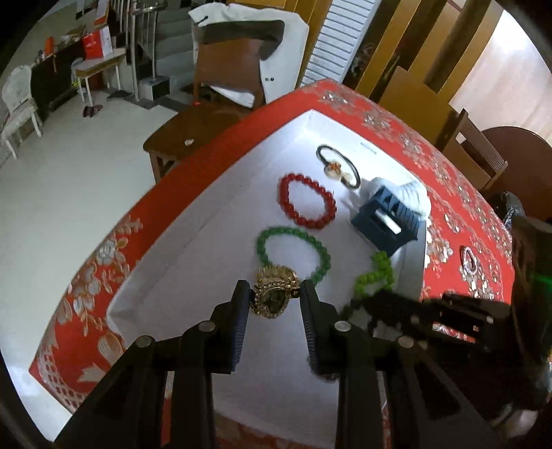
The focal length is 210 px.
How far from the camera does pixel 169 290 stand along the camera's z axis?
0.15 meters

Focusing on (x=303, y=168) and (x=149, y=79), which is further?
(x=149, y=79)

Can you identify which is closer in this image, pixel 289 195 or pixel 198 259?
pixel 198 259

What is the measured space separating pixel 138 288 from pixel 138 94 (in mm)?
2210

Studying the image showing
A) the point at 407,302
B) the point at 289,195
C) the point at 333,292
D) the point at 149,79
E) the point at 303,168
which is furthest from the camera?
the point at 149,79

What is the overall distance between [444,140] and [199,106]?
1151 mm

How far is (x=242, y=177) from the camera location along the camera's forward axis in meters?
0.20

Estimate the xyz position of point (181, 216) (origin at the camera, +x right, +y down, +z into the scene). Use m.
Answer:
(-0.070, -0.011, 0.144)

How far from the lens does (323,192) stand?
0.23 m

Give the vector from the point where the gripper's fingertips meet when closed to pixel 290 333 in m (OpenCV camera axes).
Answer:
(0.011, 0.045, 0.024)

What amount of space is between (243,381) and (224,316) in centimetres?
8.5

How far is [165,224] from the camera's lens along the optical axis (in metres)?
0.18

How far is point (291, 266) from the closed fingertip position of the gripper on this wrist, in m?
0.05

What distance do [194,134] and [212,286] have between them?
0.76 meters

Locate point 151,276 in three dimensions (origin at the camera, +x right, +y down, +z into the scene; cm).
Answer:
(-9.5, 3.4, 13.8)

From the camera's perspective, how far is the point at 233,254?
17.6 cm

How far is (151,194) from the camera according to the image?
18.7cm

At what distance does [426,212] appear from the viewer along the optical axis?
0.22 m

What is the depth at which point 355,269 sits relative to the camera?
19.5 centimetres

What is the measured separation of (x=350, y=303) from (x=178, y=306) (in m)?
0.15

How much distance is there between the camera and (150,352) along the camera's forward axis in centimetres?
6.1

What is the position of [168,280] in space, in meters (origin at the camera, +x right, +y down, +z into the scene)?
(-0.086, 0.039, 0.151)

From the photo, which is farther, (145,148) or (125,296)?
(145,148)

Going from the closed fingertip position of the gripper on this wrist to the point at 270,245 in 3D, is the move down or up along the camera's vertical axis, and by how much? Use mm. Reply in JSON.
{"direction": "up", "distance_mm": 23}

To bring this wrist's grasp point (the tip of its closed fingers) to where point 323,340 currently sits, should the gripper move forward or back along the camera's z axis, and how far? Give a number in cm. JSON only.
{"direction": "back", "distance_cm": 5.7}

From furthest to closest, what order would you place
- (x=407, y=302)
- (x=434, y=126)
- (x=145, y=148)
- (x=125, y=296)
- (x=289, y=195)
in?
(x=434, y=126) → (x=145, y=148) → (x=289, y=195) → (x=407, y=302) → (x=125, y=296)
